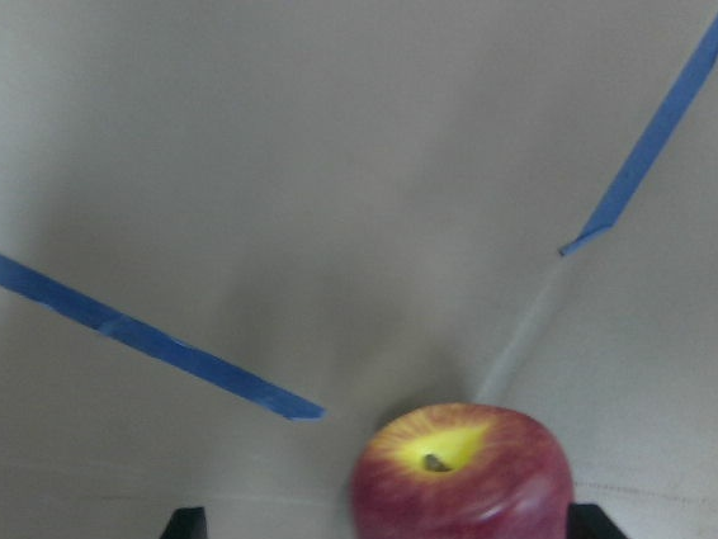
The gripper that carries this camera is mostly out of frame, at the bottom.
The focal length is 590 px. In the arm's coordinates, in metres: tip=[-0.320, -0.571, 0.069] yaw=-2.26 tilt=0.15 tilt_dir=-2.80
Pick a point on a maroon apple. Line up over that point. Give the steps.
Maroon apple: at (462, 487)
Spot straight below the gripper: (347, 422)
Gap right in the picture ~ 0.031 m
Gap up in the picture ~ -0.007 m
Picture right, in the arm's axes = (cos(yaw), sin(yaw)) = (cos(-2.26), sin(-2.26)) = (-0.636, -0.772)
Picture up, in the arm's axes = (-sin(yaw), cos(yaw)) = (0.772, -0.636)
Move = gap right * picture right + gap up * picture up = 0.031 * (-0.636, -0.772) + (-0.007) * (0.772, -0.636) = (-0.025, -0.019) m
New position = tip + move = (-0.320, -0.571) + (-0.025, -0.019) = (-0.345, -0.590) m
Length of the move = sqrt((-0.025)**2 + (-0.019)**2) = 0.031 m
Lined up before the move (within 0.02 m)? 0.031 >= 0.02, so no
